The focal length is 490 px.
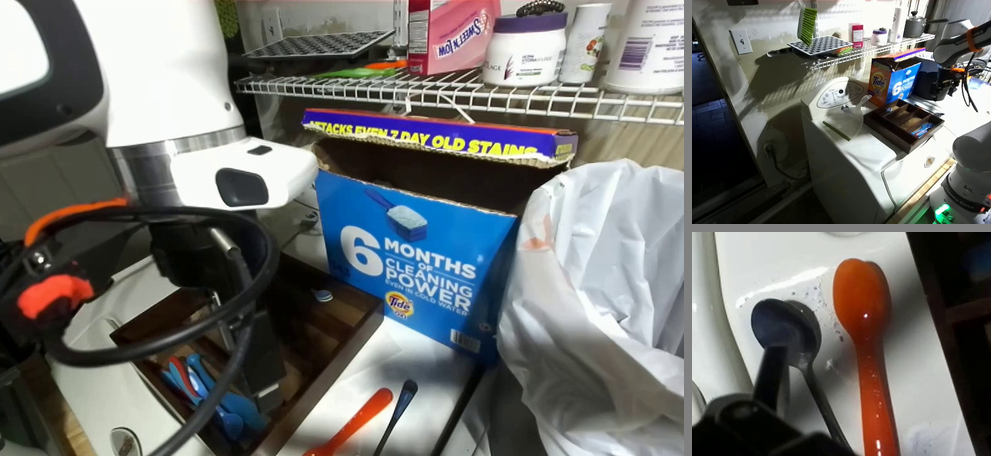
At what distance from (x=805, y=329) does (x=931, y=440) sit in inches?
4.53

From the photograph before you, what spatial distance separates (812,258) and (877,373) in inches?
3.42

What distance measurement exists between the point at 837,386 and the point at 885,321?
59 mm

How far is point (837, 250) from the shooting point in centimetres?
31.4

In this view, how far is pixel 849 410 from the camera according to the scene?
13.54 inches

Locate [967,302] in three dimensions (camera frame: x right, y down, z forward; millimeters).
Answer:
(66, -22, 260)

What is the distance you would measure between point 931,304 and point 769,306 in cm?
10.5

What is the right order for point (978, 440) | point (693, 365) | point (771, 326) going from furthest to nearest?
1. point (693, 365)
2. point (771, 326)
3. point (978, 440)

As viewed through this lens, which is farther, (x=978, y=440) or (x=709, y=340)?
(x=709, y=340)

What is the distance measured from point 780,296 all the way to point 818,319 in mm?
30

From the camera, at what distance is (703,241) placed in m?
0.342

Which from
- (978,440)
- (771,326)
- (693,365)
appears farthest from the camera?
(693,365)

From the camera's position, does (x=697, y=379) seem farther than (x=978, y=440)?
Yes

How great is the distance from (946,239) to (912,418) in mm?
126

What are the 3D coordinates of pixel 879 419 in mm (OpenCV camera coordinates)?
(25, 50, 334)

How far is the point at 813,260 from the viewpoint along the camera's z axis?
1.045ft

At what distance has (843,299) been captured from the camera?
0.305 m

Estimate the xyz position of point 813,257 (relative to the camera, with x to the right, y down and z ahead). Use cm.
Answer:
(-1.9, -5.7, 31.9)

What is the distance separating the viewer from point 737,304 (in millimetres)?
335

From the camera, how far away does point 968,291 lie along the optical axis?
0.898ft

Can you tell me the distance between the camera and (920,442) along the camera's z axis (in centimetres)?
34.4

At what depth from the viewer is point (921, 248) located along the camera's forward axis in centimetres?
25.2
